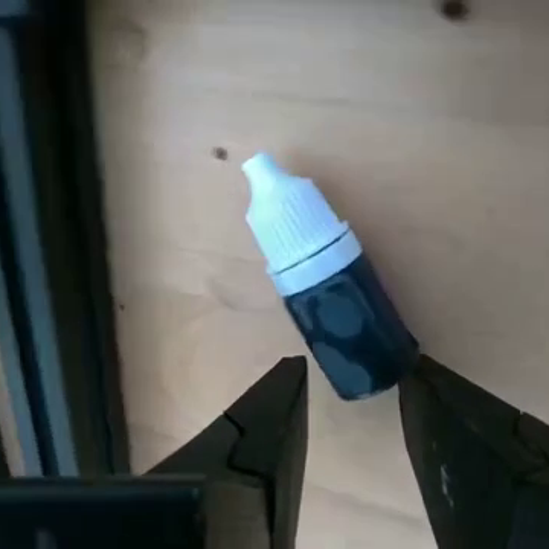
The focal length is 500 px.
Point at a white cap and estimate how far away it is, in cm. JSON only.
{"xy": [295, 223], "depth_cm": 8.8}
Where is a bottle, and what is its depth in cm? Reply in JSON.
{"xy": [359, 340], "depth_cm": 9.0}
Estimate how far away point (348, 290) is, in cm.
8.9
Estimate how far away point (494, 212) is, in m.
0.090
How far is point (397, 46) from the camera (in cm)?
8.5
